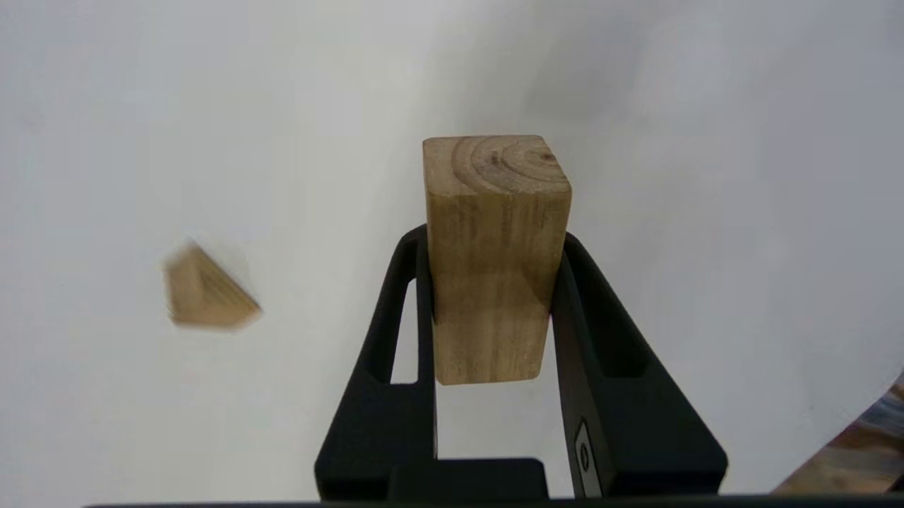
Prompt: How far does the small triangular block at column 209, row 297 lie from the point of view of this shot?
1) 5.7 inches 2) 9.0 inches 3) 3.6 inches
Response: 2

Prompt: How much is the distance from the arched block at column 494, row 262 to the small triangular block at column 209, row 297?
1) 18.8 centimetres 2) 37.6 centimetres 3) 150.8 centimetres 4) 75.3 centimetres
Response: 1

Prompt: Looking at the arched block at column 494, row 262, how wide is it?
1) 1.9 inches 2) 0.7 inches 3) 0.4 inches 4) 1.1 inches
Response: 4

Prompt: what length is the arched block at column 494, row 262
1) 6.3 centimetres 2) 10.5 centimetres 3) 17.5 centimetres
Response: 1

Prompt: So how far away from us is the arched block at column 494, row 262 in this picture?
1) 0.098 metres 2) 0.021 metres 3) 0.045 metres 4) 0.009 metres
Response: 1

